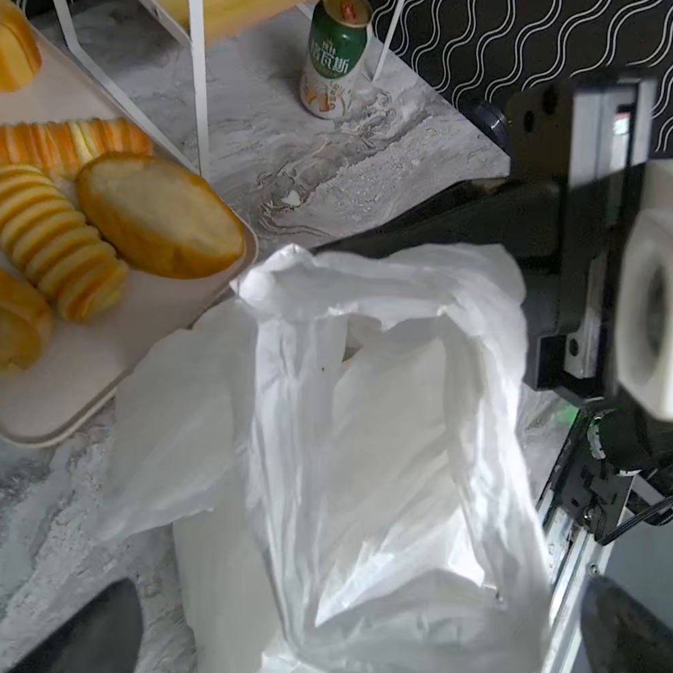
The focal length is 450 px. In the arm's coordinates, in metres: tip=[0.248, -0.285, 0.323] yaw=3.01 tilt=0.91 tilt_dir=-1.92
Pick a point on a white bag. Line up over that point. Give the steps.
White bag: pixel (287, 404)
Where the gripper would land: (252, 574)
Offset right in the picture ≈ -0.015 m, after correcting for the viewing angle (in raw pixels, the point is right of the landing spot)
Offset up in the picture ≈ 0.045 m
Picture right, in the arm's axes = (cos(yaw), sin(yaw)) = (cos(3.01), sin(3.01)) = (-0.991, 0.131)
Picture up, in the arm's axes = (-sin(yaw), cos(yaw)) = (-0.131, -0.991)
Move = offset right × picture right + offset up × picture up = -0.015 × (-0.991, 0.131) + 0.045 × (-0.131, -0.991) = (0.009, -0.047) m
Target = tip + move = (0.248, -0.285) + (0.009, -0.047) = (0.257, -0.332) m
Length of the move = √(0.009² + (-0.047)²) = 0.048 m
Lined up already (within 0.02 m)? 0.048 ≥ 0.02, so no
